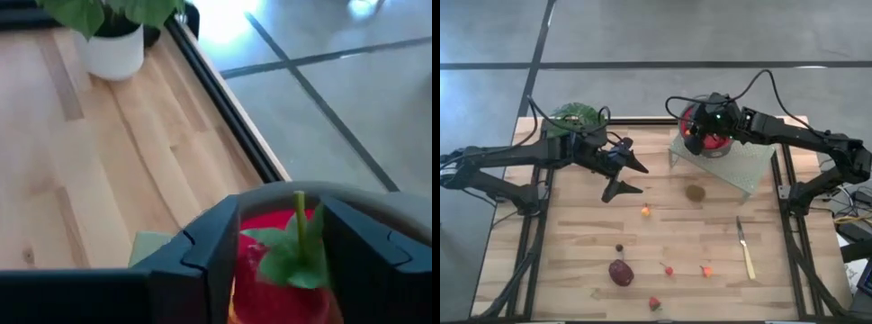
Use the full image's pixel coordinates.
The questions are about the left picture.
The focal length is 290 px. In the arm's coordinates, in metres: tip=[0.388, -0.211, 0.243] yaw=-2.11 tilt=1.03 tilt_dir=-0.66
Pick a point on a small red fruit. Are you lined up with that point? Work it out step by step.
Small red fruit: pixel (256, 264)
Spot straight below the gripper: (217, 320)
Offset right in the picture ~ -0.010 m, ignoring height (the point only appears right of the landing spot because of the viewpoint)
Offset up in the picture ~ -0.020 m, ignoring height (the point only appears above the landing spot because of the viewpoint)
Picture right, in the arm's axes = (cos(yaw), sin(yaw)) = (cos(-2.11), sin(-2.11)) = (-0.513, -0.858)
Picture up, in the arm's axes = (-sin(yaw), cos(yaw)) = (0.858, -0.513)
Move = offset right * picture right + offset up * picture up = -0.010 * (-0.513, -0.858) + (-0.020) * (0.858, -0.513) = (-0.012, 0.019) m
Target = tip + move = (0.388, -0.211) + (-0.012, 0.019) = (0.376, -0.192) m
Distance to move = sqrt((-0.012)**2 + 0.019**2) = 0.022 m
Lined up (within 0.02 m)? 0.022 >= 0.02, so no
